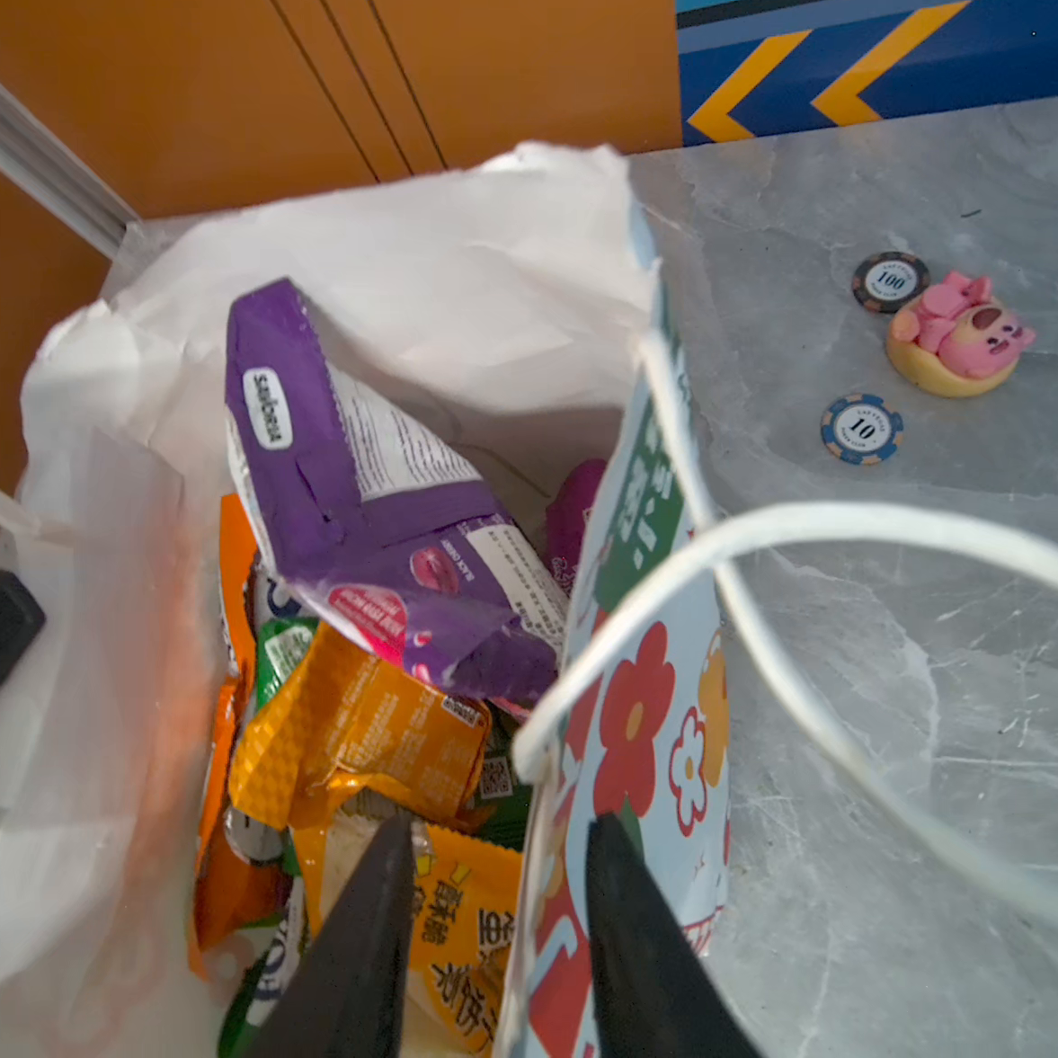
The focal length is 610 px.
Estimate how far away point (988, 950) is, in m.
0.25
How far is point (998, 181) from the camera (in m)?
0.36
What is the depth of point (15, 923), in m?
0.15
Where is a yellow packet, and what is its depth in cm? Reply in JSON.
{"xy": [353, 730], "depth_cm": 17.5}
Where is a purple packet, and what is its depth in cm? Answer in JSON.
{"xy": [389, 535], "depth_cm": 15.6}
